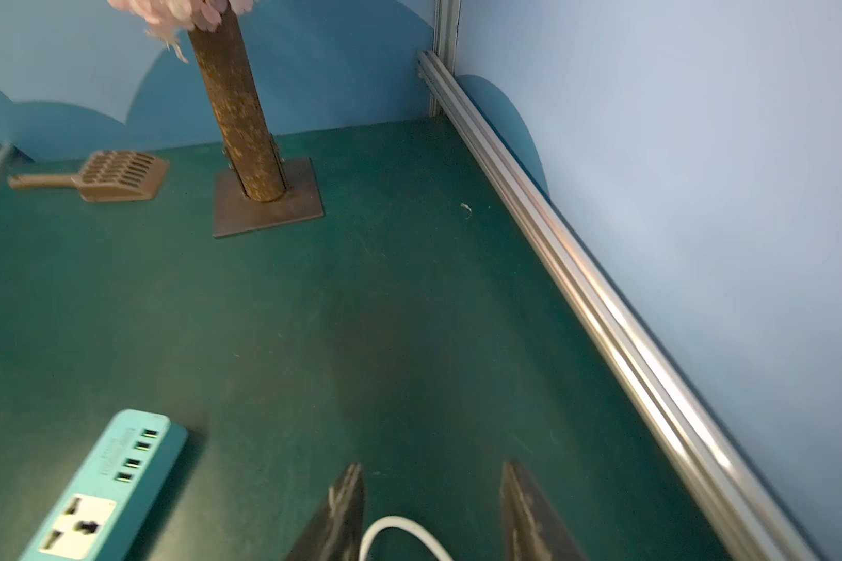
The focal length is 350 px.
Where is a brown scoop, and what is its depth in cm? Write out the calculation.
Position in the image: (113, 176)
Edges: (88, 158), (89, 202)
Span in pixels = sqrt((89 - 88)^2 + (202 - 158)^2) = 44 px
Real span ≈ 6.8 cm
Depth = focal length * real span / span in pixels = 350 * 6.8 / 44 = 54.1 cm
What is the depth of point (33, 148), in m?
0.574
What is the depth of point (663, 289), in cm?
33.3
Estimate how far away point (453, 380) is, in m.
0.375
